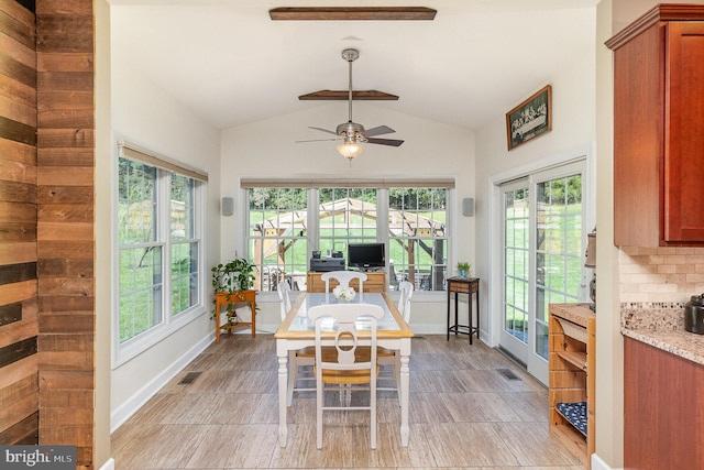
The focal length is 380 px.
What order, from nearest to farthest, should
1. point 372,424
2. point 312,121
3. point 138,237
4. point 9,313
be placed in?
point 9,313 < point 372,424 < point 138,237 < point 312,121

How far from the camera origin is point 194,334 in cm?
422

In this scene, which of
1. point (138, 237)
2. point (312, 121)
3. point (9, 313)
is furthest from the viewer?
point (312, 121)

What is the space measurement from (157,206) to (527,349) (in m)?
3.85

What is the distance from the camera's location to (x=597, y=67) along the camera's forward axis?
6.89 ft

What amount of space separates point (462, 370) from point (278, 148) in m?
3.48

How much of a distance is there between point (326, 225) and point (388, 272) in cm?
107

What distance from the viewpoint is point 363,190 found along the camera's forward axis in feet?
17.1

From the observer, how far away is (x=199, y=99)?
12.7ft

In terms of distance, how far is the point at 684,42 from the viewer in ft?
5.49

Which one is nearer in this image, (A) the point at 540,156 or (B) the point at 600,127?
(B) the point at 600,127

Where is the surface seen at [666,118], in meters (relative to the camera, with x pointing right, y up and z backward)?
(1.38, 0.51, -1.69)

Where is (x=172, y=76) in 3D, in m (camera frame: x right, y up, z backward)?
(-1.53, 1.35, -3.26)

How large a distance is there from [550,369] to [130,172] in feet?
11.5

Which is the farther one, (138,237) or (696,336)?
(138,237)

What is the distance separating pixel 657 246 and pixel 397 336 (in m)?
1.42

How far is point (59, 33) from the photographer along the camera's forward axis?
6.34ft

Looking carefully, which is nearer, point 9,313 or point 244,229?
point 9,313

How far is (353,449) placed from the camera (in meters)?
2.41

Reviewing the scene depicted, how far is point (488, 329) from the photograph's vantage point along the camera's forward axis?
4566mm

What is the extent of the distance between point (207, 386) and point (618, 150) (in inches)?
137

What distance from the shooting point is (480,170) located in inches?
193

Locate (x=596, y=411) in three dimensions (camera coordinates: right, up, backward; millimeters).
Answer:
(1355, -974, -2119)
